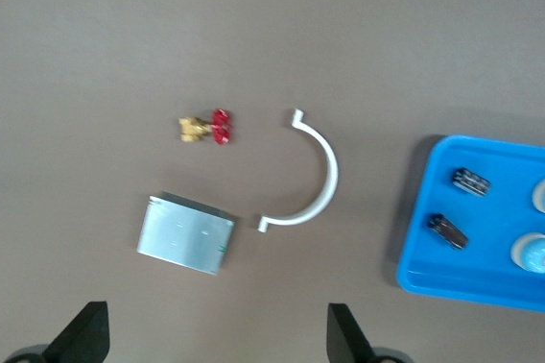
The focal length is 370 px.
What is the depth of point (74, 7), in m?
0.536
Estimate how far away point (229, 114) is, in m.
0.571
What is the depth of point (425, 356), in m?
0.674
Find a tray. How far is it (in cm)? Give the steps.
Pixel: (475, 274)
Edges: (469, 301), (492, 140)
Apparent size = √((492 - 469)² + (301 - 140)²) = 163 px
Physical size ≈ 26.6 cm
Depth = focal length · physical size / apparent size = 370 · 26.6 / 163 = 60.4 cm
